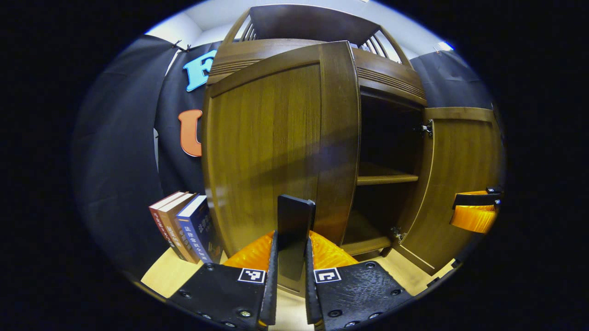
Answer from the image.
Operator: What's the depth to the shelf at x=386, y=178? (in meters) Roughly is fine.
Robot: About 0.29 meters from the camera.
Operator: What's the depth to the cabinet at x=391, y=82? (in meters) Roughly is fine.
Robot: About 0.23 meters from the camera.
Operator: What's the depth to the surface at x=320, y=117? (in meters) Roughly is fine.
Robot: About 0.13 meters from the camera.
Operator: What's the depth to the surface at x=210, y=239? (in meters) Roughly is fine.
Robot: About 0.36 meters from the camera.
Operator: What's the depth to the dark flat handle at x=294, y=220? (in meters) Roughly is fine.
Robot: About 0.11 meters from the camera.
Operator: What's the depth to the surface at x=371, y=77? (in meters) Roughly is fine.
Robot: About 0.23 meters from the camera.
